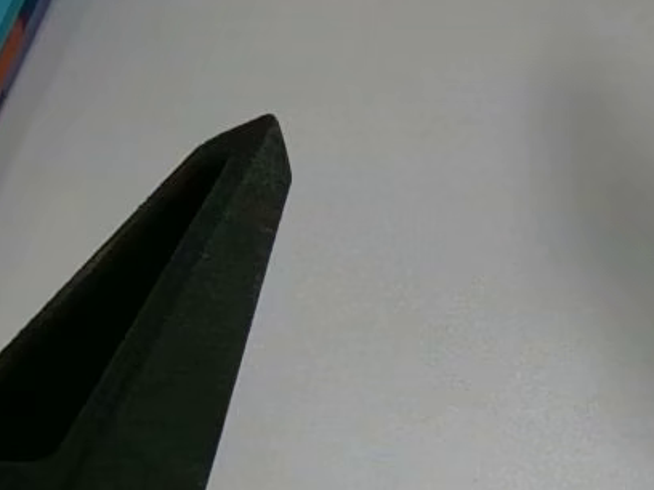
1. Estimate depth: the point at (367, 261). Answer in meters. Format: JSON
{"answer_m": 0.227}
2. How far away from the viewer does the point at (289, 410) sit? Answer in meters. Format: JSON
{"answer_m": 0.233}
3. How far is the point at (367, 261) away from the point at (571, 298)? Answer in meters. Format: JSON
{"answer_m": 0.044}
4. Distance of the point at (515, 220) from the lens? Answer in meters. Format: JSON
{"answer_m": 0.215}
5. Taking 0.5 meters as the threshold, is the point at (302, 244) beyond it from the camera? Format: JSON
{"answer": false}
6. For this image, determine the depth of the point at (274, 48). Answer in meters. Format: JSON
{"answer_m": 0.237}
